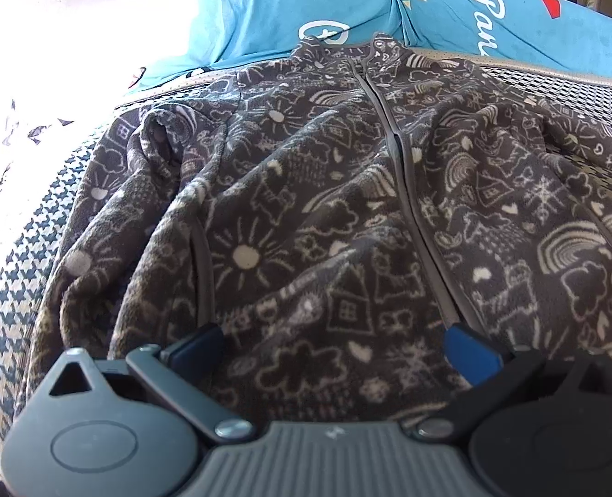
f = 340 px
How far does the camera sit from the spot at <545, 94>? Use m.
0.371 m
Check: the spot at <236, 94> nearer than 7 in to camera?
no
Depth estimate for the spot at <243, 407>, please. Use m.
0.121 m
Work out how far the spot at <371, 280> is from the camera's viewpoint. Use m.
0.170 m
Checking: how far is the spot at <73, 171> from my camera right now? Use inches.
12.3 in
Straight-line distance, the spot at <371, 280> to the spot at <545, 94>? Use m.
0.444 m
